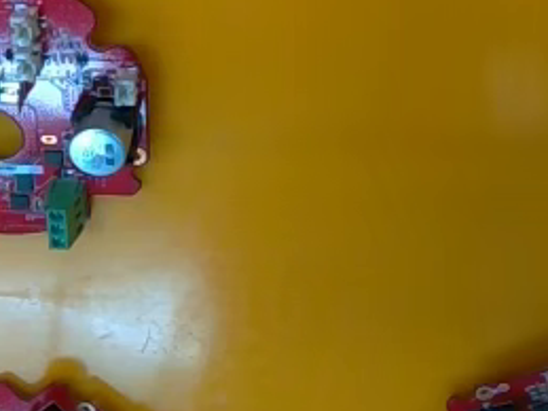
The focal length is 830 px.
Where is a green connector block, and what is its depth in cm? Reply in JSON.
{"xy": [64, 204], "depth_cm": 24.1}
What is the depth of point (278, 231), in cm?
26.6
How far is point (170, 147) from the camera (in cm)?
25.3
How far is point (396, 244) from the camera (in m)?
0.269
